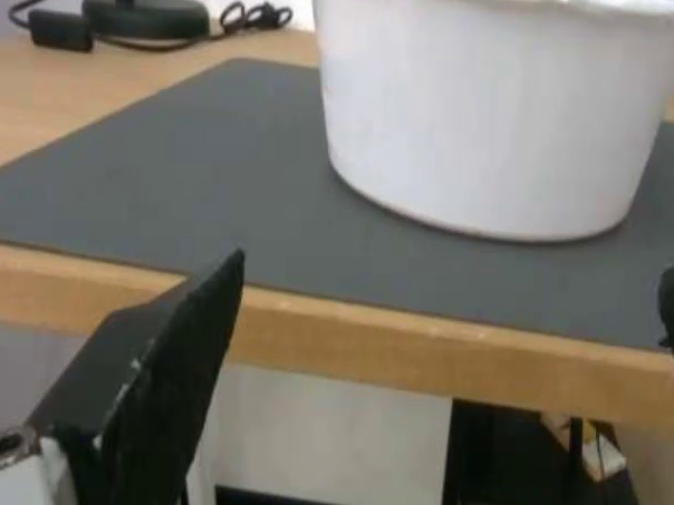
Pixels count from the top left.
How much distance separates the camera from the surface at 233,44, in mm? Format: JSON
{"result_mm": 712}
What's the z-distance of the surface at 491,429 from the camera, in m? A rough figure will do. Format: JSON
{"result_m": 1.32}
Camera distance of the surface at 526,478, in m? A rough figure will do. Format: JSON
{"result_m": 1.20}
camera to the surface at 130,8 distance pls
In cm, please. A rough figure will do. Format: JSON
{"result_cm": 69}
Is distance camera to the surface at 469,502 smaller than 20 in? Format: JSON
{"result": false}
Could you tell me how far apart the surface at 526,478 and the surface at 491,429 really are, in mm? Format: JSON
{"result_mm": 141}
